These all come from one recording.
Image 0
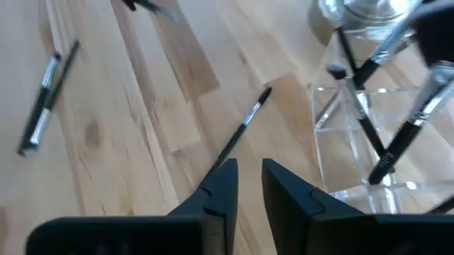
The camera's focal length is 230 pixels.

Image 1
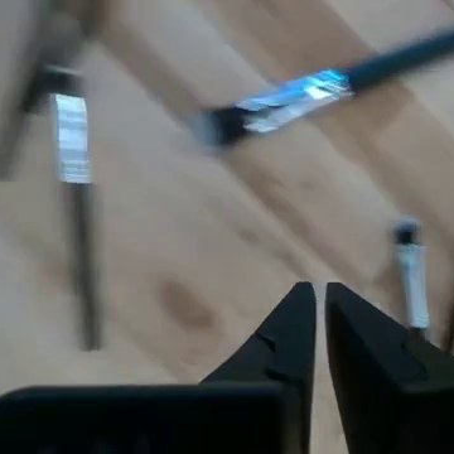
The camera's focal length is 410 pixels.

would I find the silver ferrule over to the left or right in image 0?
left
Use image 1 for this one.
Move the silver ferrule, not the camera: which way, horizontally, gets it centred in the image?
left
